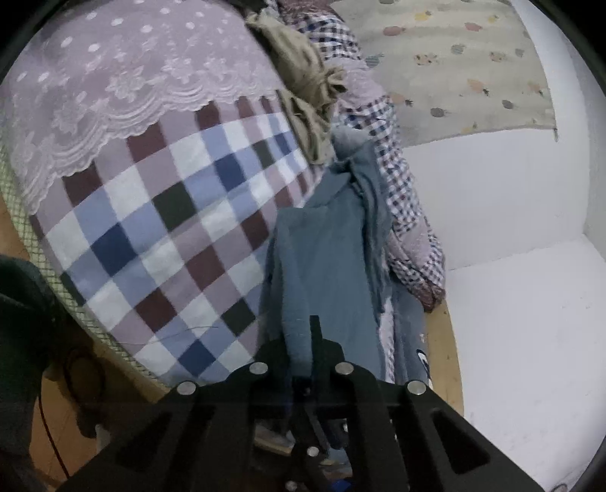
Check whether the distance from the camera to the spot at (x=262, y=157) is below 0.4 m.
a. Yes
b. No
a
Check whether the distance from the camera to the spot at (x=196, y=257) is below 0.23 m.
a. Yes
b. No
a
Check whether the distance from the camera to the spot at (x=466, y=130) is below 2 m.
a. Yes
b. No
a
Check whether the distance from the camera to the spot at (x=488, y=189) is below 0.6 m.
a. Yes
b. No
b
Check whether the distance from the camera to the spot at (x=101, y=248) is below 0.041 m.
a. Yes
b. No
b
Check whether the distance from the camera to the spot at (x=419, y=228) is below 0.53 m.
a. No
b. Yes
a
